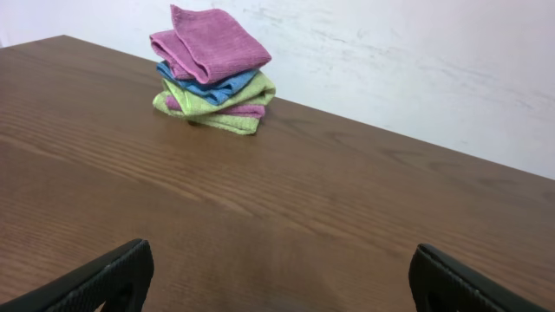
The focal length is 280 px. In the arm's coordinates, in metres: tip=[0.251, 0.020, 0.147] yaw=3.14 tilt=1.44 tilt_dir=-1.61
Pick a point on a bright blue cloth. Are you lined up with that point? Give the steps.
Bright blue cloth: pixel (204, 87)
Spot straight below the gripper: below the image
Gap right in the image ≈ -0.092 m
Gap up in the image ≈ 0.337 m
Image right, in the arm's axes = (cos(yaw), sin(yaw)) = (cos(3.14), sin(3.14)) = (-1.000, 0.002)
Image up, in the arm's axes = (-sin(yaw), cos(yaw)) = (-0.002, -1.000)
Move = gap right · image right + gap up · image up = -0.092 · (-1.000, 0.002) + 0.337 · (-0.002, -1.000) = (0.091, -0.337) m
New position = tip + move = (0.251, 0.020) + (0.091, -0.337) = (0.342, -0.317) m
Length of the move = √(0.091² + (-0.337)²) = 0.349 m
Lined up (within 0.02 m)? 0.349 ≥ 0.02, so no
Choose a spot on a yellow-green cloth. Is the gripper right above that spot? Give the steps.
Yellow-green cloth: pixel (199, 105)
Spot straight below the gripper: below the image
Gap right in the image ≈ -0.094 m
Gap up in the image ≈ 0.322 m
Image right, in the arm's axes = (cos(yaw), sin(yaw)) = (cos(3.14), sin(3.14)) = (-1.000, 0.002)
Image up, in the arm's axes = (-sin(yaw), cos(yaw)) = (-0.002, -1.000)
Move = gap right · image right + gap up · image up = -0.094 · (-1.000, 0.002) + 0.322 · (-0.002, -1.000) = (0.093, -0.322) m
New position = tip + move = (0.251, 0.020) + (0.093, -0.322) = (0.344, -0.302) m
Length of the move = √(0.093² + (-0.322)²) = 0.335 m
Lined up (within 0.02 m)? 0.335 ≥ 0.02, so no
